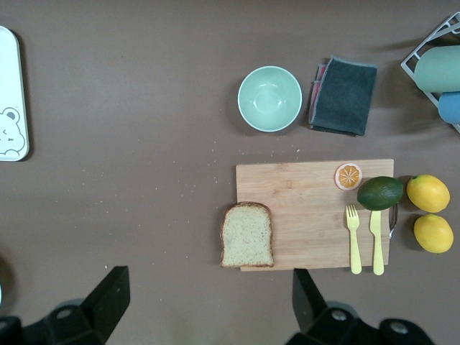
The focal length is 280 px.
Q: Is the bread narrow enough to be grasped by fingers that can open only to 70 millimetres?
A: no
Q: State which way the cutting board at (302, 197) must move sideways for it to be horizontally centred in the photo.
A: left
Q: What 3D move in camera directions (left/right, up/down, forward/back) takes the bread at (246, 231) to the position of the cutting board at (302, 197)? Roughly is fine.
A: right by 119 millimetres; up by 72 millimetres; forward by 4 millimetres
